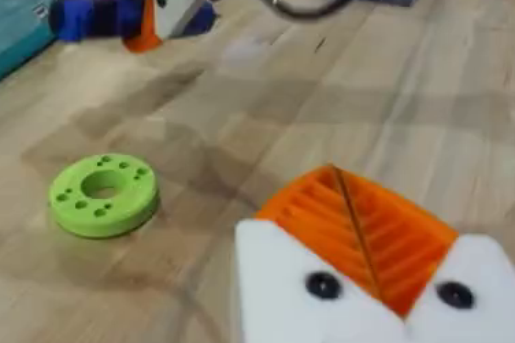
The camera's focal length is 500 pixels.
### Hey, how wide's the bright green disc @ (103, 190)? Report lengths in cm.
8.8 centimetres, roughly.

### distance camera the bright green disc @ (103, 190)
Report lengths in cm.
Close to 43.6 centimetres.

